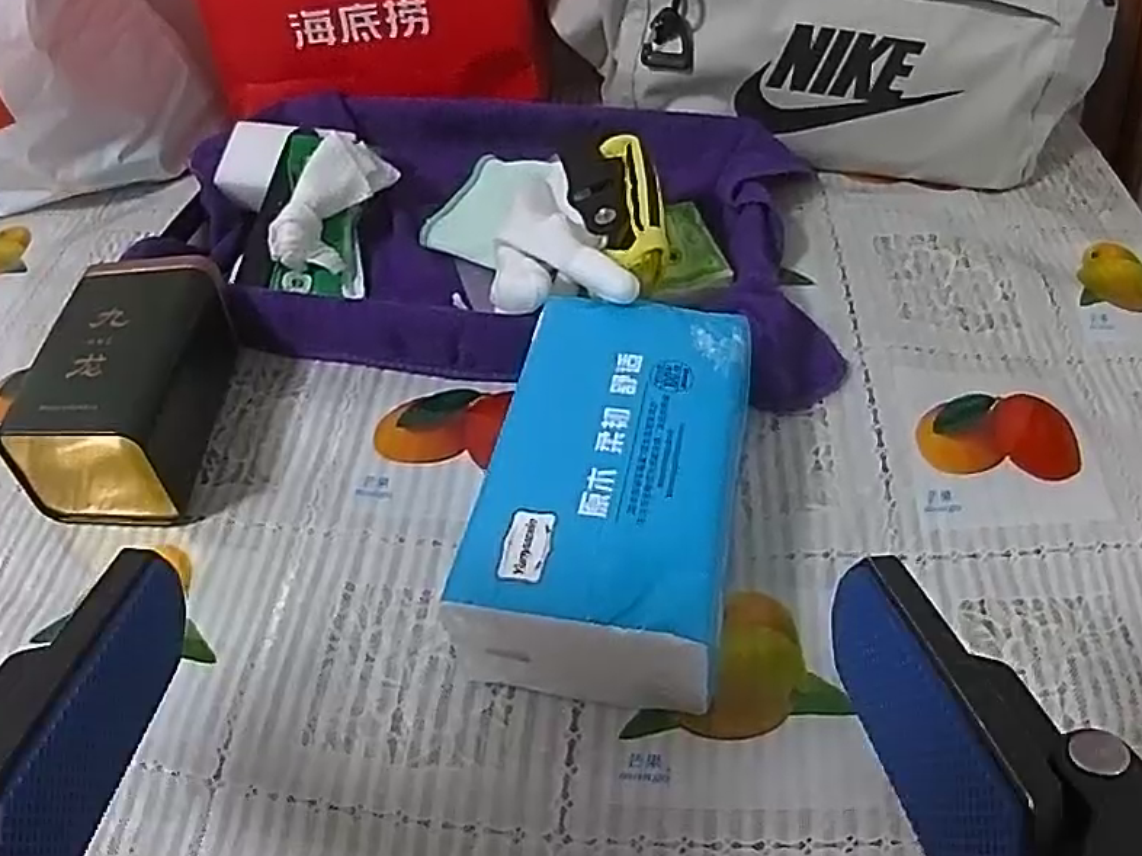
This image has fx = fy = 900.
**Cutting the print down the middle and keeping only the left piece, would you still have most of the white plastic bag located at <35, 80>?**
yes

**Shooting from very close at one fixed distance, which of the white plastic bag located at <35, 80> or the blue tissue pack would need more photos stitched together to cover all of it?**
the white plastic bag

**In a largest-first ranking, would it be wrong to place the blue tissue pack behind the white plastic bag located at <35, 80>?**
no

